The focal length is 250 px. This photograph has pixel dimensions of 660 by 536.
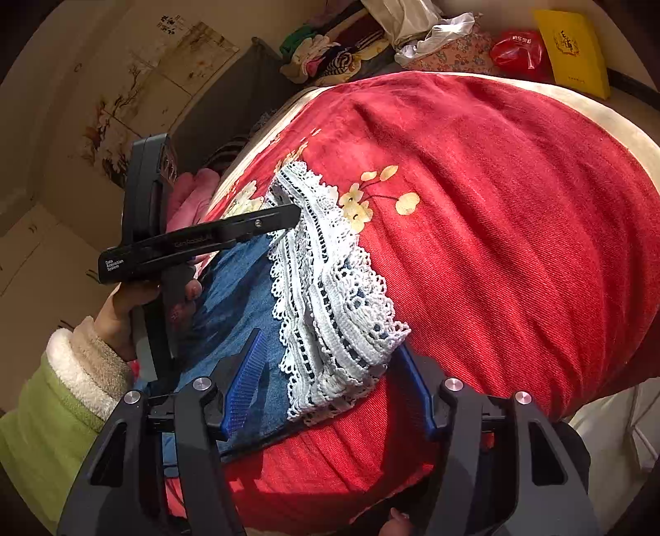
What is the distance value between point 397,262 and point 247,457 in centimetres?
15.5

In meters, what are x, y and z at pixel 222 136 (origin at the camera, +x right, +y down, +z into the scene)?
(-0.877, -1.128, 1.769)

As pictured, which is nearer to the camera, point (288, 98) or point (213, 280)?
point (213, 280)

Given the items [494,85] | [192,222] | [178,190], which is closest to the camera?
[494,85]

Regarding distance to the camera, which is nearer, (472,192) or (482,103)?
(472,192)

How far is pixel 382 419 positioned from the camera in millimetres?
97

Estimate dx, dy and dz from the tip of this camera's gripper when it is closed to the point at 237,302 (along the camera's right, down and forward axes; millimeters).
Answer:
(-76, -10, 72)

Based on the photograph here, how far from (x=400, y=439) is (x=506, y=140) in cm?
15.9

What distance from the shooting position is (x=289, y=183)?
0.651 ft

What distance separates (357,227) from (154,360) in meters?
0.21

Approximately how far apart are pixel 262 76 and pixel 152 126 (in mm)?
1147

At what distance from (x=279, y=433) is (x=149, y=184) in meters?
0.19

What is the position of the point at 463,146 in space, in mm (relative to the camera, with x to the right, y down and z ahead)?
(80, -74, 121)

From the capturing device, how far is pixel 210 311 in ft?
0.76

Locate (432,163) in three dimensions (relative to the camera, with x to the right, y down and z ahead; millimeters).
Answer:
(63, -66, 135)

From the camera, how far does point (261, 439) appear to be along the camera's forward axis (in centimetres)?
12.3

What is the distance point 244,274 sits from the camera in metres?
0.21

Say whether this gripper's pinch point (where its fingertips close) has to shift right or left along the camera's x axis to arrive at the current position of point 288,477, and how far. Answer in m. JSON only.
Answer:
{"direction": "left", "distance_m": 0.024}

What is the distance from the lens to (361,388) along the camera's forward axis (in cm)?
10.2

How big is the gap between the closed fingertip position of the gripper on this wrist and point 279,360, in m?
0.03

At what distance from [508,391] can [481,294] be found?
0.04 m

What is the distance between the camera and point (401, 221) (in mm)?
132

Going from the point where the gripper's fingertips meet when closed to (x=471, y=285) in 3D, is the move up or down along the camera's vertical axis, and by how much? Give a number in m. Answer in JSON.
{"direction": "up", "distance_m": 0.030}

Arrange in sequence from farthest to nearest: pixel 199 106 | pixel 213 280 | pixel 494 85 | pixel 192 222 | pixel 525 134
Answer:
pixel 199 106, pixel 192 222, pixel 213 280, pixel 494 85, pixel 525 134

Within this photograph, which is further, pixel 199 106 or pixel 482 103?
pixel 199 106

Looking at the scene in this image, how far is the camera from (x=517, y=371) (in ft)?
0.23

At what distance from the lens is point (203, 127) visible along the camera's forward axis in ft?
5.59
